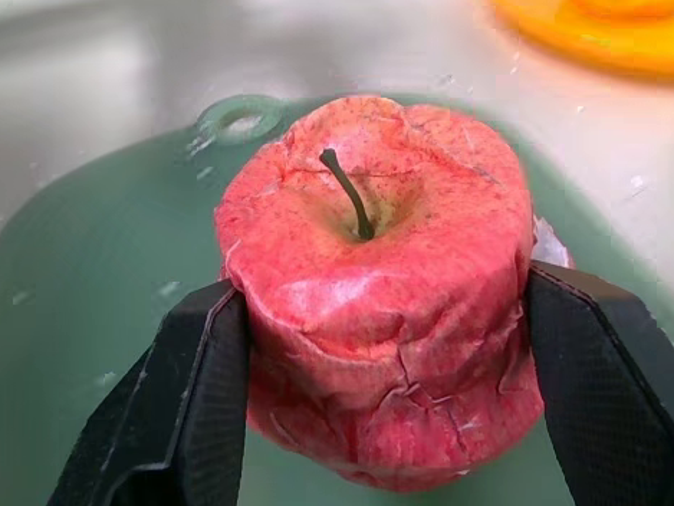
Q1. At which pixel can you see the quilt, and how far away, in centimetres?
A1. No quilt in view, so I can't say.

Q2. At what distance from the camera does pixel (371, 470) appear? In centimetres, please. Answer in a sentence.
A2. The distance from the camera to pixel (371, 470) is 9.0 cm.

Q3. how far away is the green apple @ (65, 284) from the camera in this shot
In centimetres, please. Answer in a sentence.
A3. I don't see the green apple anywhere in the frame.

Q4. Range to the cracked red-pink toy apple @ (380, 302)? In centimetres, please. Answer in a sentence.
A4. The cracked red-pink toy apple @ (380, 302) lies at roughly 8.0 cm from the camera.

